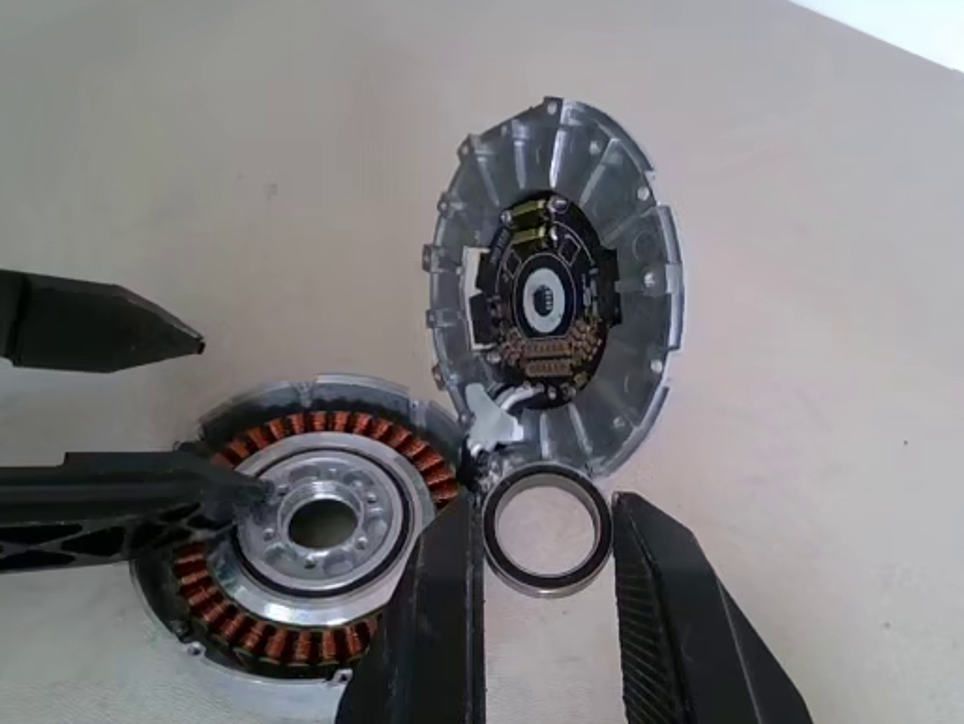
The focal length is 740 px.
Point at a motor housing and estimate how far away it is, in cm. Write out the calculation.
Location: (306, 535)
Endpoints: (209, 667), (373, 379)
Size in the image = √((373 - 209)² + (667 - 379)²) = 331 px
Actual size ≈ 8.6 cm
Depth = focal length · actual size / size in the image = 740 · 8.6 / 331 = 19.2 cm
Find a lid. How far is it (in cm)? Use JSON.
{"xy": [559, 312], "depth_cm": 14.7}
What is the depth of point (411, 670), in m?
0.068
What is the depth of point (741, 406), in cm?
26.1
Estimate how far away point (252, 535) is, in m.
0.178
